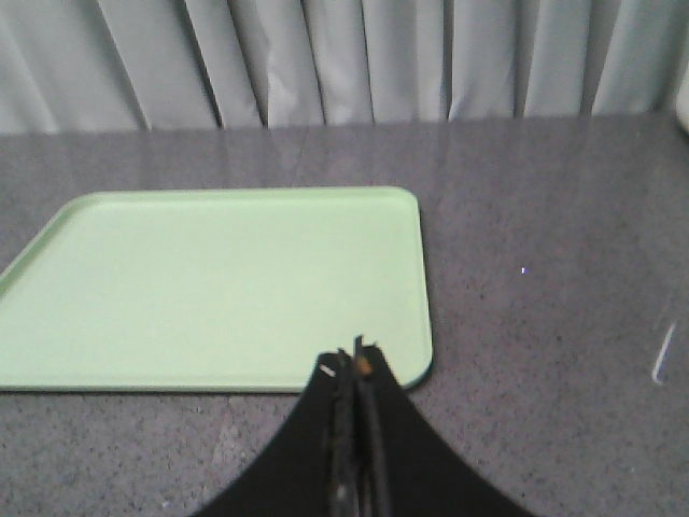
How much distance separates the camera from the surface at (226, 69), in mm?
Around 710 millimeters

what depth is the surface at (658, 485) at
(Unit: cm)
Around 30.5 centimeters

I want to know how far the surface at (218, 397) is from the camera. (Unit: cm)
Around 37.4 centimeters

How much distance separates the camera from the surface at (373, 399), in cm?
Around 9.0 centimeters

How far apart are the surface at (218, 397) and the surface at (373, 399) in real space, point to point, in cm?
Around 30.9 centimeters

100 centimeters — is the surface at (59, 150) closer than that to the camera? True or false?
True

